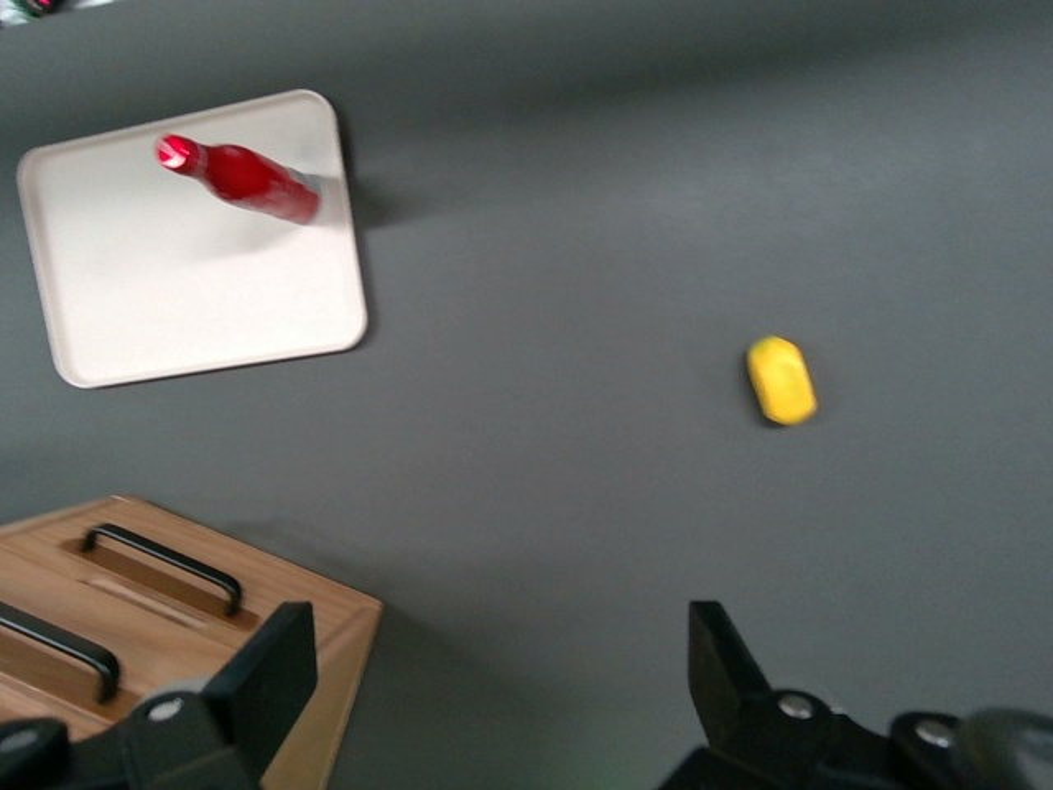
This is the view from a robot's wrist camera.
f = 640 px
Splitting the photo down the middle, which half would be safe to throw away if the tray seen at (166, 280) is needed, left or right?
right
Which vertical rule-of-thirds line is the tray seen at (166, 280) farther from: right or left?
right
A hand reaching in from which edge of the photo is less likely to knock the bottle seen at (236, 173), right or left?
right
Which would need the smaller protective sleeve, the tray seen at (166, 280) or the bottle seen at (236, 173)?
the bottle
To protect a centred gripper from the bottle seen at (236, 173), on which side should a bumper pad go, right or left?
left
